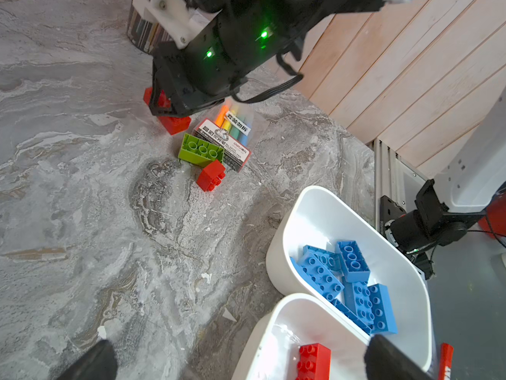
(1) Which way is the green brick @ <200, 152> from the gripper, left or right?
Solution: Left
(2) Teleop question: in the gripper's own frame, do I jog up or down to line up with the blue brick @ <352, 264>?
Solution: Down
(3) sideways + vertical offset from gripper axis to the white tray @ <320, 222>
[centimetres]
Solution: 13.9 cm right, 13.0 cm down
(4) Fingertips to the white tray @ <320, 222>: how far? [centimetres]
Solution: 36.0 cm
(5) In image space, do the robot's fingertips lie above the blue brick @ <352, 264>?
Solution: No
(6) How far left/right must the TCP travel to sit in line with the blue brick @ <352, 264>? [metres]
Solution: 0.175 m right
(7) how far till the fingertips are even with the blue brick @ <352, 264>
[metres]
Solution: 0.244 m
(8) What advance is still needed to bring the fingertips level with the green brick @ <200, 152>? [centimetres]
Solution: 30.7 cm
